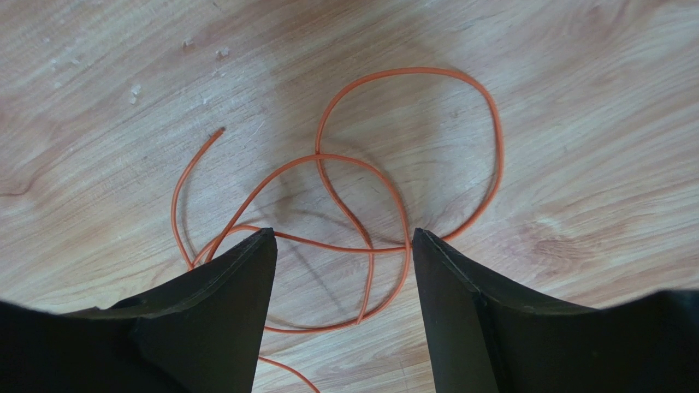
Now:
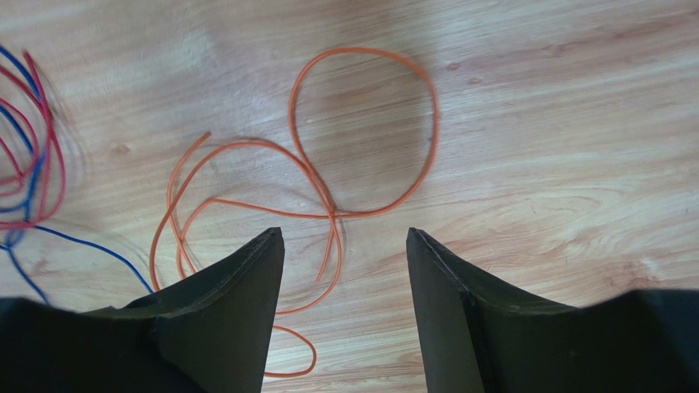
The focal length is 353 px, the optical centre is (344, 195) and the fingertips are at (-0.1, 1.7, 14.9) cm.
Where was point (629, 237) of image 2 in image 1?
[510, 196]
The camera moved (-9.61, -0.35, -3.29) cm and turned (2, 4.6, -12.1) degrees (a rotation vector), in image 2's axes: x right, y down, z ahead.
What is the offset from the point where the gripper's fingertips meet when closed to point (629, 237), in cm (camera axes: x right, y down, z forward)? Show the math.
In image 1: (510, 196)
Lens distortion: small
Without the rotation = (510, 196) rotated by (-2, -4.6, 12.1) degrees = (472, 239)
Parallax in x = 472 - 629 = -157 px
Pixels from centre = 472 - 344 = 128 px
Depth = (focal length * move right - pixels from centre * move ahead) / parallax = (353 * (-9.61) - 128 * (-3.29)) / (-157) = (-3392.33 - (-421.12)) / (-157) = -2971.21 / (-157) = 18.9 cm
Right of the camera ≈ 15.5 cm
Down from the camera ≈ 2.3 cm
Offset = (right, down, depth) - fingertips = (15.5, 2.3, 18.9) - (-0.1, 1.7, 14.9) = (15.6, 0.6, 4.0) cm
Would the fingertips close on that exact spot? no
